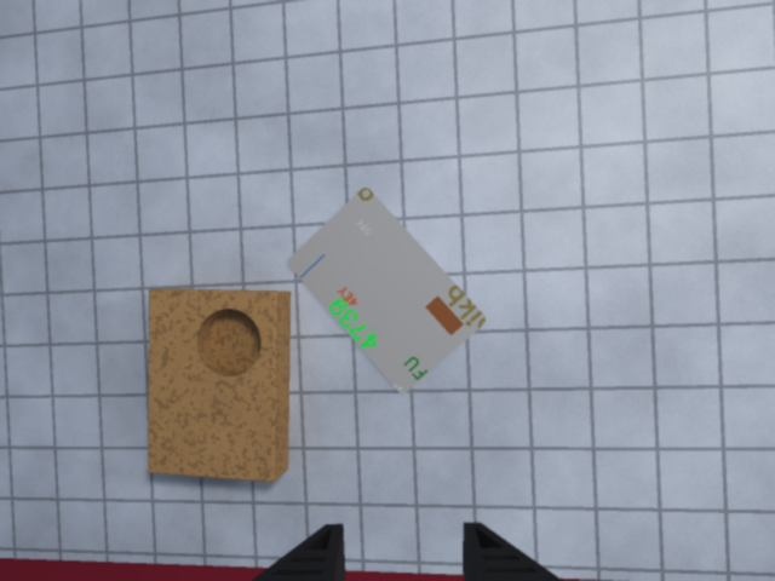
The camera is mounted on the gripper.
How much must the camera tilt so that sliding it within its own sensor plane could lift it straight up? 80 deg.
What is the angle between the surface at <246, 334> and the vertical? 90 deg.
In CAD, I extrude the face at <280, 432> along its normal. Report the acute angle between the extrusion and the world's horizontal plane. 1 deg.
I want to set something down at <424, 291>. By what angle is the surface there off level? 0 deg.
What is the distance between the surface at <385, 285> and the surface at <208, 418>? 10 cm.
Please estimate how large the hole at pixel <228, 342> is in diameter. 3 cm.
